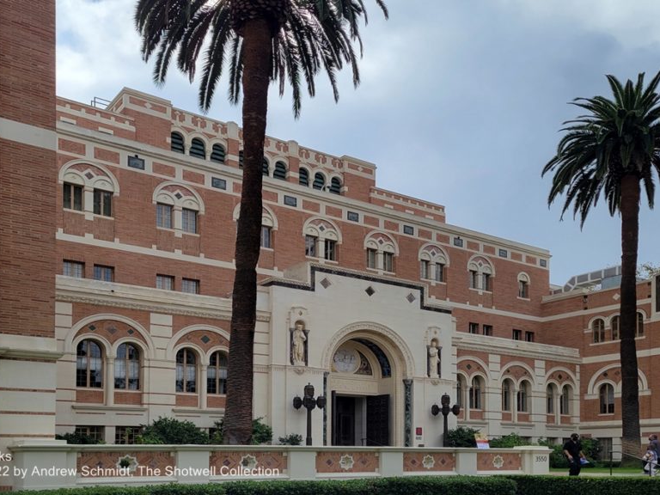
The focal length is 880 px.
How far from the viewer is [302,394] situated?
3753 centimetres

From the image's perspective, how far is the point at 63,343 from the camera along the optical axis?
105ft

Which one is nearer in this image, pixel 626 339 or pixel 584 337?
pixel 626 339

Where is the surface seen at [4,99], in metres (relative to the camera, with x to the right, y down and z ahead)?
(-7.13, -3.25, 19.29)

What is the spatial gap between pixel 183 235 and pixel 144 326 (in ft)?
27.6

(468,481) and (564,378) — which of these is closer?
(468,481)

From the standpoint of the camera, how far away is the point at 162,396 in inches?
1358

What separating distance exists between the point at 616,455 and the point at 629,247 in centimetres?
1768

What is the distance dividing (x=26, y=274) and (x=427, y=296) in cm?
2776

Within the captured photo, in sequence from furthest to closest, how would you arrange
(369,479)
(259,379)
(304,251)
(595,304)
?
(595,304) > (304,251) > (259,379) > (369,479)

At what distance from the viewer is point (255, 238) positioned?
2577 cm

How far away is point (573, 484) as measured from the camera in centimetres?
2662

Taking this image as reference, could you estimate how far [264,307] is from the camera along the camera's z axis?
123 feet

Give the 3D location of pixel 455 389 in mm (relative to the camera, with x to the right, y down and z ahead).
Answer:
(6521, 7366, 45481)

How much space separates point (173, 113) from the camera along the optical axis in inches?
1823

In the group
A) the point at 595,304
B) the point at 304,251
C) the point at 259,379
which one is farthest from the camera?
the point at 595,304

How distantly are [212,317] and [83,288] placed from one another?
19.6 ft

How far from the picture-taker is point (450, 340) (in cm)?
4436

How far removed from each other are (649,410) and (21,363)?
40492 mm

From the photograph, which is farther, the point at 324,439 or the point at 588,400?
the point at 588,400

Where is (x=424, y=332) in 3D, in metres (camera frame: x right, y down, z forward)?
(4.62, 4.16, 43.11)

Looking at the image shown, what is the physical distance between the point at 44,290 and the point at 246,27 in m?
11.3

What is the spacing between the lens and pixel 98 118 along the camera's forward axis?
42502 millimetres
